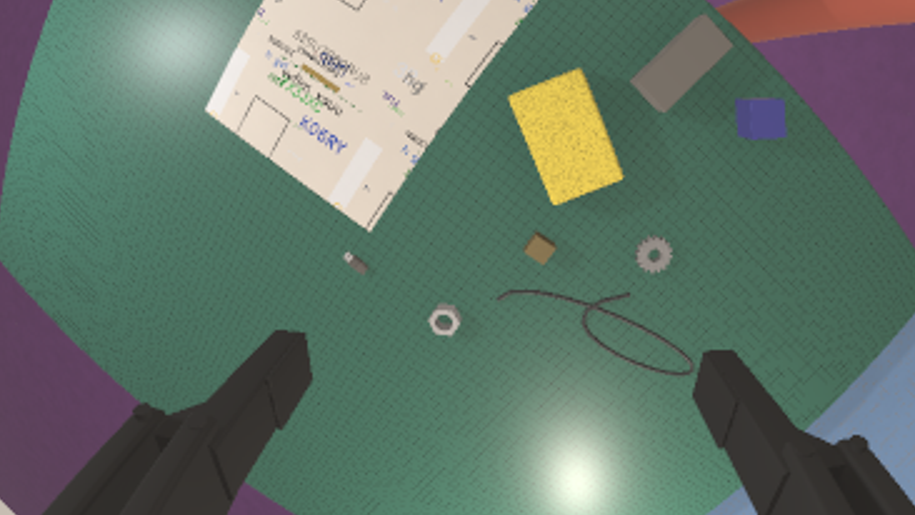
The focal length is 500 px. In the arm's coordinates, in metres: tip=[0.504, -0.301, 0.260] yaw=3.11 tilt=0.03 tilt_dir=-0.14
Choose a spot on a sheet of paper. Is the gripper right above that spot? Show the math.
Sheet of paper: pixel (381, 31)
Going straight down, the gripper lands at: (523, 174)
Offset right in the picture ≈ -0.126 m
Offset up in the picture ≈ 0.121 m
Picture right, in the arm's axes = (cos(yaw), sin(yaw)) = (cos(3.11), sin(3.11)) = (-1.000, 0.032)
Picture up, in the arm's axes = (-sin(yaw), cos(yaw)) = (-0.032, -1.000)
Move = offset right × picture right + offset up × picture up = -0.126 × (-1.000, 0.032) + 0.121 × (-0.032, -1.000) = (0.122, -0.125) m
Target = tip + move = (0.504, -0.301) + (0.122, -0.125) = (0.626, -0.426) m
Distance to move = √(0.122² + (-0.125)²) = 0.175 m
Lined up (within 0.02 m)? 0.175 ≥ 0.02, so no
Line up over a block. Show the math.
Block: pixel (538, 248)
Going straight down, the gripper lands at: (523, 174)
Offset right in the picture ≈ 0.017 m
Offset up in the picture ≈ -0.060 m
Picture right, in the arm's axes = (cos(yaw), sin(yaw)) = (cos(3.11), sin(3.11)) = (-1.000, 0.032)
Picture up, in the arm's axes = (-sin(yaw), cos(yaw)) = (-0.032, -1.000)
Move = offset right × picture right + offset up × picture up = 0.017 × (-1.000, 0.032) + (-0.060) × (-0.032, -1.000) = (-0.015, 0.061) m
Target = tip + move = (0.504, -0.301) + (-0.015, 0.061) = (0.489, -0.240) m
Distance to move = √((-0.015)² + 0.061²) = 0.063 m
Lined up before the move (within 0.02 m)? 0.063 ≥ 0.02, so no
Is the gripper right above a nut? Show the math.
Nut: pixel (441, 326)
Going straight down, the gripper lands at: (523, 174)
Offset right in the picture ≈ -0.069 m
Offset up in the picture ≈ -0.145 m
Picture right, in the arm's axes = (cos(yaw), sin(yaw)) = (cos(3.11), sin(3.11)) = (-1.000, 0.032)
Picture up, in the arm's axes = (-sin(yaw), cos(yaw)) = (-0.032, -1.000)
Move = offset right × picture right + offset up × picture up = -0.069 × (-1.000, 0.032) + (-0.145) × (-0.032, -1.000) = (0.074, 0.143) m
Target = tip + move = (0.504, -0.301) + (0.074, 0.143) = (0.578, -0.158) m
Distance to move = √(0.074² + 0.143²) = 0.161 m
Lined up (within 0.02 m)? 0.161 ≥ 0.02, so no
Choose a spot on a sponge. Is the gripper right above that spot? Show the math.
Sponge: pixel (566, 136)
Going straight down, the gripper lands at: (523, 174)
Offset right in the picture ≈ 0.032 m
Offset up in the picture ≈ 0.037 m
Picture right, in the arm's axes = (cos(yaw), sin(yaw)) = (cos(3.11), sin(3.11)) = (-1.000, 0.032)
Picture up, in the arm's axes = (-sin(yaw), cos(yaw)) = (-0.032, -1.000)
Move = offset right × picture right + offset up × picture up = 0.032 × (-1.000, 0.032) + 0.037 × (-0.032, -1.000) = (-0.033, -0.036) m
Target = tip + move = (0.504, -0.301) + (-0.033, -0.036) = (0.471, -0.337) m
Distance to move = √((-0.033)² + (-0.036)²) = 0.049 m
Lined up (within 0.02 m)? 0.049 ≥ 0.02, so no
